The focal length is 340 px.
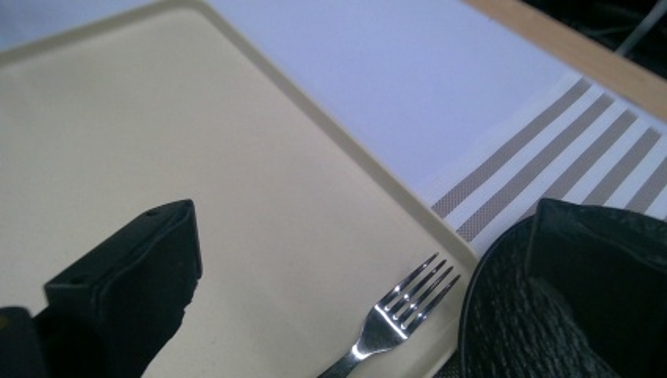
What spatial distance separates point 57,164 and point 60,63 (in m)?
0.108

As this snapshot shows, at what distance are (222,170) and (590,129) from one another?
11.58 inches

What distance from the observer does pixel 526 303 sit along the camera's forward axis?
19.1cm

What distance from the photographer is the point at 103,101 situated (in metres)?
0.264

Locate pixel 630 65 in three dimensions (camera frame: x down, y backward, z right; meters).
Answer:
(-0.121, -0.329, 0.289)

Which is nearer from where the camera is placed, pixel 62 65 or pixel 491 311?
pixel 491 311

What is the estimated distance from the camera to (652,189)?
251mm

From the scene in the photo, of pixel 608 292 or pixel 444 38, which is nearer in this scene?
pixel 608 292

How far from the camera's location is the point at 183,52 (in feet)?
0.980

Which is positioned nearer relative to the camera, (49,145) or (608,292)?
(608,292)

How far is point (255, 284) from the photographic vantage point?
0.198 meters

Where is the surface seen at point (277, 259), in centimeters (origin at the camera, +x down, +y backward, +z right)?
(4.2, -20.7, -3.3)

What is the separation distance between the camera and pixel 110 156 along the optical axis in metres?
0.237

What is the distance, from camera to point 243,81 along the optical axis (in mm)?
283

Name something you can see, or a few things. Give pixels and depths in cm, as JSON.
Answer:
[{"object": "silver fork", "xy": [394, 320], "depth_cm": 19.3}]

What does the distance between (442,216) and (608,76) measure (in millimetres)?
237

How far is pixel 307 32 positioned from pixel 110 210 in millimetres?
230

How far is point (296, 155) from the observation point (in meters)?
0.246
